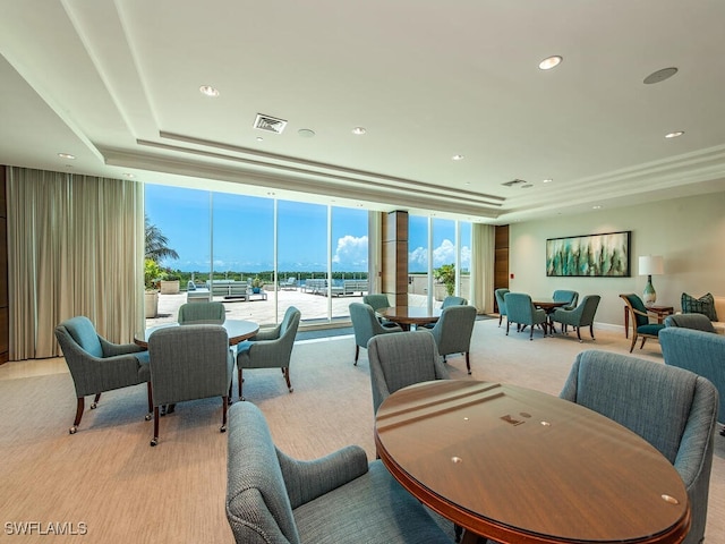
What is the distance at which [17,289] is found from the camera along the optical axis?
14.8 ft

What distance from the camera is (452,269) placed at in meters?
9.58

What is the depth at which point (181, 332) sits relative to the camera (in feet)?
8.00

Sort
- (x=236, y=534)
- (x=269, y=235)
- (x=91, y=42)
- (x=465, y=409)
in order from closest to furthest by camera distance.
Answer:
(x=236, y=534), (x=465, y=409), (x=91, y=42), (x=269, y=235)

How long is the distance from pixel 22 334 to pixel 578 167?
28.3 ft

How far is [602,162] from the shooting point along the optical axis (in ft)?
16.1

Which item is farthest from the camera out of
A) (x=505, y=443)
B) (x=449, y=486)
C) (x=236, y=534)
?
(x=505, y=443)

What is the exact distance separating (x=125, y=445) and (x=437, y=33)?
375 cm

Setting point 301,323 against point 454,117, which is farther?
point 301,323

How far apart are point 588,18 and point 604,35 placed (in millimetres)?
260

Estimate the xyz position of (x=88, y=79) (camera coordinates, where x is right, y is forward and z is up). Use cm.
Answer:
(-222, 263, 156)

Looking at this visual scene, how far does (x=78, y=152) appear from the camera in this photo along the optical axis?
3.81 metres

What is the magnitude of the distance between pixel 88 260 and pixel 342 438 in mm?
4874

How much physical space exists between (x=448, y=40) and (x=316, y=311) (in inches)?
268

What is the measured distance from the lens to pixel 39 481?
6.67ft

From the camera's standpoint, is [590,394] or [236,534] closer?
[236,534]

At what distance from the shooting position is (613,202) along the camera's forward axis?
6.39 metres

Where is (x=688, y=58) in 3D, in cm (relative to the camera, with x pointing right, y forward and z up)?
(247, 246, 162)

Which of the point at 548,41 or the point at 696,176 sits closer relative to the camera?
the point at 548,41

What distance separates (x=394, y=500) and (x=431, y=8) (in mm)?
2665

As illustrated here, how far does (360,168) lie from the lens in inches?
209

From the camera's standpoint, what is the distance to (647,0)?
1943 mm

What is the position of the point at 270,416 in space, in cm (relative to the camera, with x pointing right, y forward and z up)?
(-83, 293, -130)
